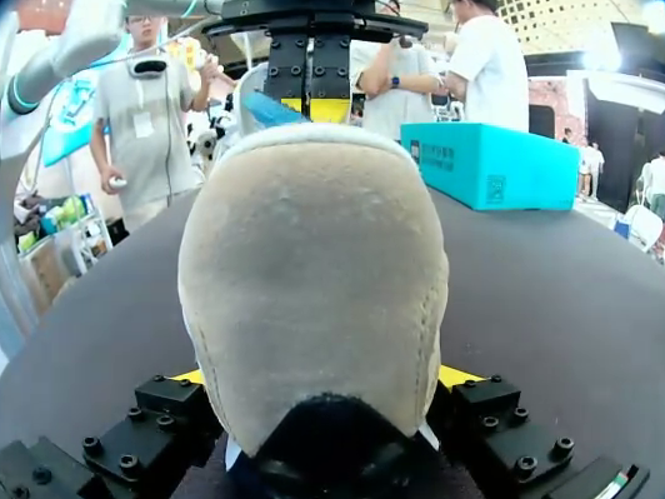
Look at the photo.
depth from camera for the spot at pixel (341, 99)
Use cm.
11.8 centimeters.
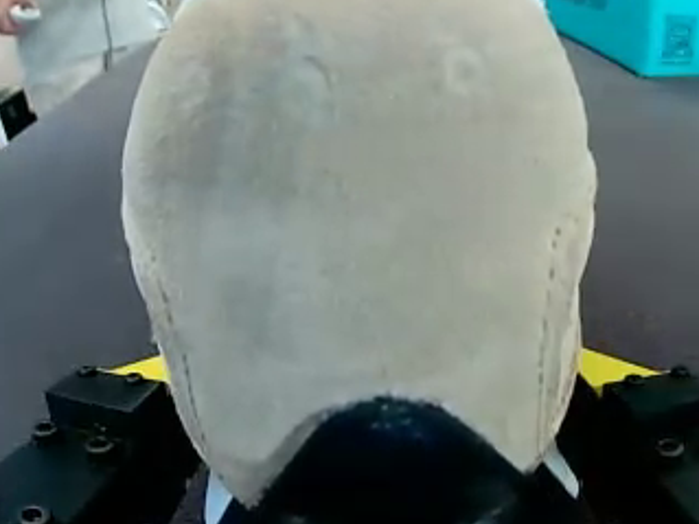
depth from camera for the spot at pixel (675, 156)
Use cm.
21.6 centimeters.
